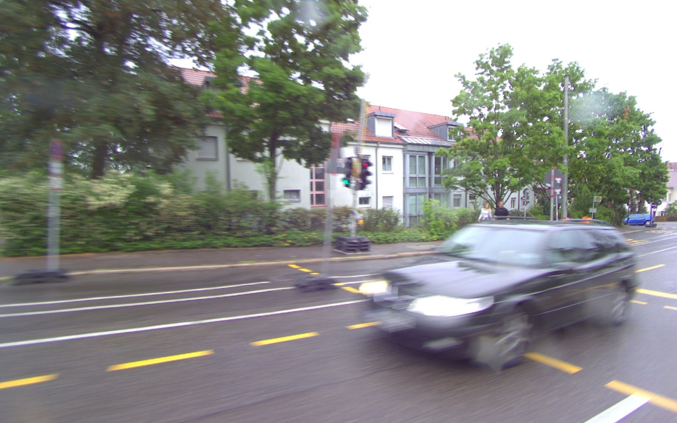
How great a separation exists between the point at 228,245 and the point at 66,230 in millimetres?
4090

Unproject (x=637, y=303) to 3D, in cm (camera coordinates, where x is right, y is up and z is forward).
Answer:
(463, -137, 549)

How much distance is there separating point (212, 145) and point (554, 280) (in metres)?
17.2

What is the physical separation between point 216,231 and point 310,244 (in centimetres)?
317

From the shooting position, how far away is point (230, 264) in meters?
8.93

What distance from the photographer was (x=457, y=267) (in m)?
4.68

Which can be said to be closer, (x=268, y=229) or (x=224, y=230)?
(x=224, y=230)

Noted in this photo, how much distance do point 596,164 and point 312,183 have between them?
72.7 ft

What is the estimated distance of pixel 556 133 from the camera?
20018 millimetres

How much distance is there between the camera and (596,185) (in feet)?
112

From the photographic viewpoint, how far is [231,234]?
11.3 meters

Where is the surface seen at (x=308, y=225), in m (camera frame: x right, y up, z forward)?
(-1.10, -0.48, 13.06)

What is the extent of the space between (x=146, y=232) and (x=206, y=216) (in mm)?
1634

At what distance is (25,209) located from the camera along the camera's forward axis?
8482 millimetres

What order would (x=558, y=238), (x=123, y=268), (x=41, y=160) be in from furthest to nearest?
(x=41, y=160) → (x=123, y=268) → (x=558, y=238)

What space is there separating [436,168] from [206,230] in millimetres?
22010

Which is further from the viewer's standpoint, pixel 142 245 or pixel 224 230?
pixel 224 230

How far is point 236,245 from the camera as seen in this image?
11152 mm

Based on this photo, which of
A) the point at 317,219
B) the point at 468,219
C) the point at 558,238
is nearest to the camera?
the point at 558,238

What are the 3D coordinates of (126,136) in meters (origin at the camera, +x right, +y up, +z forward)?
(-6.15, 2.09, 10.32)

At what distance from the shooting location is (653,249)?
1588 cm

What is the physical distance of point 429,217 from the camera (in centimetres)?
1654

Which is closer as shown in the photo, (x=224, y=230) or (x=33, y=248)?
(x=33, y=248)
